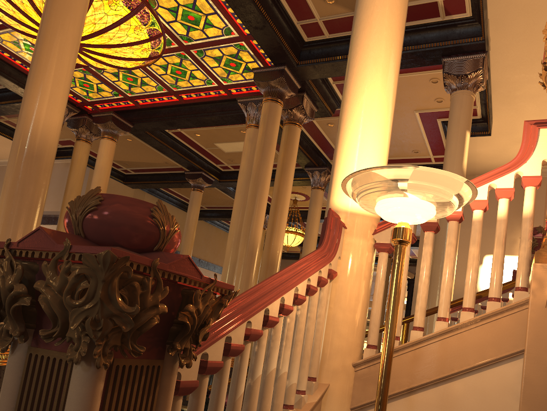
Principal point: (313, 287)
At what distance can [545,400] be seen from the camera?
7.19 feet

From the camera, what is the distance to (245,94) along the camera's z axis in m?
9.52

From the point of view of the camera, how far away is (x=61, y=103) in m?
4.32

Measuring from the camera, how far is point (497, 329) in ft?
8.07

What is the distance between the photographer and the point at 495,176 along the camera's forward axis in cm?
260

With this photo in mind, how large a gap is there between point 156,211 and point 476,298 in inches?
152

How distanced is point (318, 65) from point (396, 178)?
683 centimetres

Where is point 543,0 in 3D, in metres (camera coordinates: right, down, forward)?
(3.13, -3.92, 6.34)

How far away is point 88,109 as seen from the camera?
1123cm

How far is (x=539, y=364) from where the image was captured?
87.6 inches

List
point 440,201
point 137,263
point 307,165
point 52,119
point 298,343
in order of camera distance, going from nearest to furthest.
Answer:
point 137,263
point 440,201
point 298,343
point 52,119
point 307,165

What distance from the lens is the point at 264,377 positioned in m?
2.11

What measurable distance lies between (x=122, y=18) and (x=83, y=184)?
8763 millimetres

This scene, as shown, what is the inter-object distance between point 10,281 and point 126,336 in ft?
0.95

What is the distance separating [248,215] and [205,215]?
39.5 feet

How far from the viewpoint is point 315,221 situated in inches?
478

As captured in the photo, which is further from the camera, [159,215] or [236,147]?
[236,147]

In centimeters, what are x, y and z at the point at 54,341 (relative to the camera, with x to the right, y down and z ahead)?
(-60, 12, 110)

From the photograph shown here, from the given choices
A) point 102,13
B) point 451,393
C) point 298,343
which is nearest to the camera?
point 298,343

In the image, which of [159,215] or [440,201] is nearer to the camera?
[159,215]

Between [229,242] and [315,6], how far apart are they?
4154 millimetres

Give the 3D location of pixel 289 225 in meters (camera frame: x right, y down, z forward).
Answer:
(-0.89, -2.60, 19.07)

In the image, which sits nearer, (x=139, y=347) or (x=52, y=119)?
(x=139, y=347)
